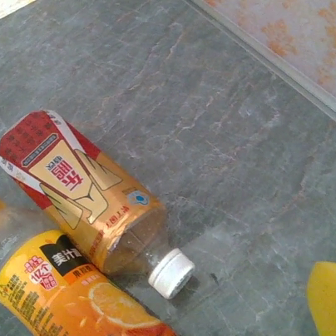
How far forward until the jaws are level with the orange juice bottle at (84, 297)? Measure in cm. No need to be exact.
7 cm
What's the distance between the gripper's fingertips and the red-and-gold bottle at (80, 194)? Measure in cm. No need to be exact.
14 cm
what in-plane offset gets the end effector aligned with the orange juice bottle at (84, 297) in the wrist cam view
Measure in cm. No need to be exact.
left 4 cm; down 9 cm
